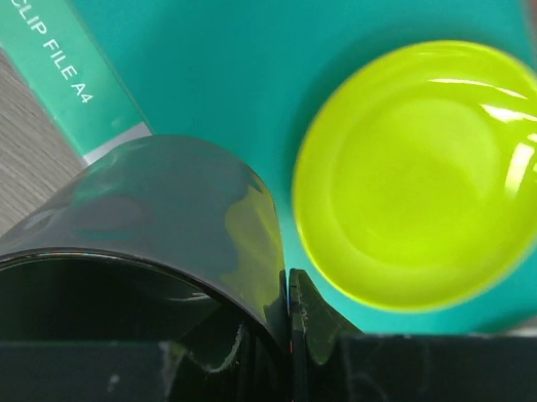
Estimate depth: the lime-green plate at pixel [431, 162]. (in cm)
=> 22.4
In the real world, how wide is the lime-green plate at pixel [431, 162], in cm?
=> 15.1
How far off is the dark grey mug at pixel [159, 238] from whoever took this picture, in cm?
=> 9.5
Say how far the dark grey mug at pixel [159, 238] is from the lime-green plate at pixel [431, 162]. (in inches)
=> 6.9
